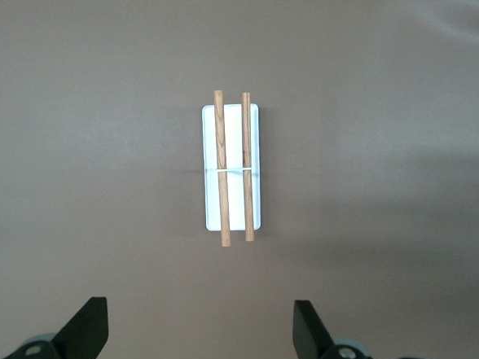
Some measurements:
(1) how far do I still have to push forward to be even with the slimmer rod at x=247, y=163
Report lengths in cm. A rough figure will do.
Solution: The slimmer rod at x=247, y=163 is 36 centimeters ahead.
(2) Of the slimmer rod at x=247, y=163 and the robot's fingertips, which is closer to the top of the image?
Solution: The slimmer rod at x=247, y=163 is closer to the top edge than the robot's fingertips.
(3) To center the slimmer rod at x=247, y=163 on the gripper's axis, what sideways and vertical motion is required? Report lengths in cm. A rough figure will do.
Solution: Aligning the claw with the slimmer rod at x=247, y=163 in the gripper's frame takes 5 centimeters right and 9 centimeters up.
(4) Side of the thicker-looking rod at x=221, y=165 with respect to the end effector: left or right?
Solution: From what I can see, right.
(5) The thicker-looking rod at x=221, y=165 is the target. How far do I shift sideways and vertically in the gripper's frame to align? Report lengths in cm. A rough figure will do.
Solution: The gripper should go 1 centimeter to the right and 8 centimeters up.
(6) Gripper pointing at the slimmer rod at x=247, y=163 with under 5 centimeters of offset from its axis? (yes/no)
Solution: no
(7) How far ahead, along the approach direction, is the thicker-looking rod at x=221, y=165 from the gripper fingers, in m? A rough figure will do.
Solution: About 0.34 meters, forward only.
